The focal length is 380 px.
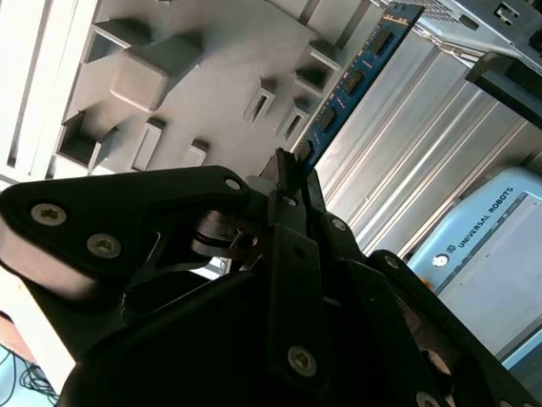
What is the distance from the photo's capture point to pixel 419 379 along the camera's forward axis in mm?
75

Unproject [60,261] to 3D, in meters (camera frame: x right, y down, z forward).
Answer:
(-0.039, 0.011, 0.068)

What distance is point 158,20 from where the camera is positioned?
324 mm

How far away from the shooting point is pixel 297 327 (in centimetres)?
7.4

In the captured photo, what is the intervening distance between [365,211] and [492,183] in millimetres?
128

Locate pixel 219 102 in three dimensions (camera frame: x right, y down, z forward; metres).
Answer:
(-0.049, -0.096, 0.359)

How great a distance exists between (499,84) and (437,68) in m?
0.139

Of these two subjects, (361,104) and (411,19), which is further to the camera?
(361,104)

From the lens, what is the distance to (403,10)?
0.462 ft

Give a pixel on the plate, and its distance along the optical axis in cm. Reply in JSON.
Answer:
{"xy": [210, 64], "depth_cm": 34.2}

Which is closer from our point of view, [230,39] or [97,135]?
[230,39]

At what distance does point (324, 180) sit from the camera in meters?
0.407

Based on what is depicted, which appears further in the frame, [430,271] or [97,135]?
[430,271]

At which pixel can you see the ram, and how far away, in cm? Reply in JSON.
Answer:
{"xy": [351, 79], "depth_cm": 15.2}

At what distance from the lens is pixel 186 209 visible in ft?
0.329

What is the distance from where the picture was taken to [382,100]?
14.32 inches

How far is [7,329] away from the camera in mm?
84

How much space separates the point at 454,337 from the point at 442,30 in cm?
24.4

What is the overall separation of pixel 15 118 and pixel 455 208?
0.458 metres
